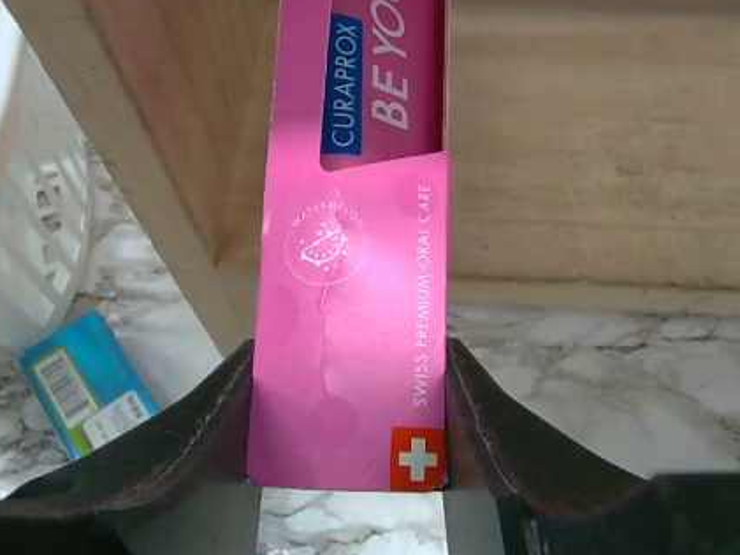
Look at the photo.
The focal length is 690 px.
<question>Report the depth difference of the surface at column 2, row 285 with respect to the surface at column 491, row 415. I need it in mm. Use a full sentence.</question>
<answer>The offset in depth of the surface at column 2, row 285 relative to the surface at column 491, row 415 is 242 mm.</answer>
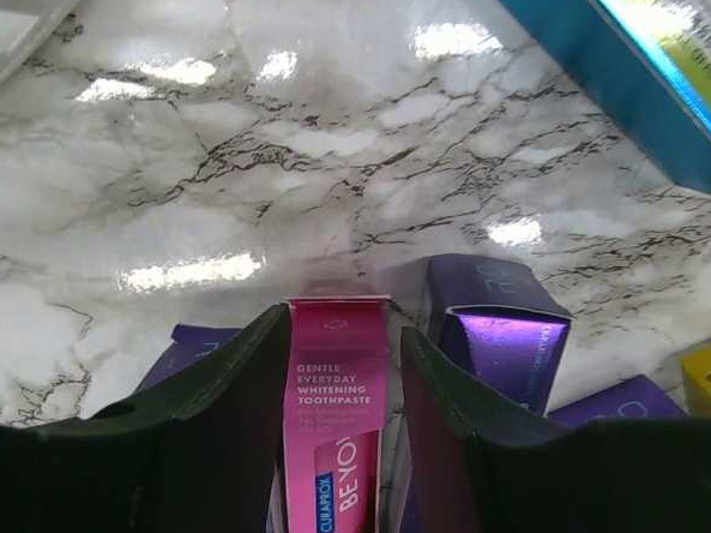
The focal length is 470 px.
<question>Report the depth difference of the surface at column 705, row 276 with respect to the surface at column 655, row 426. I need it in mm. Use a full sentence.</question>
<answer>The offset in depth of the surface at column 705, row 276 relative to the surface at column 655, row 426 is 156 mm.</answer>
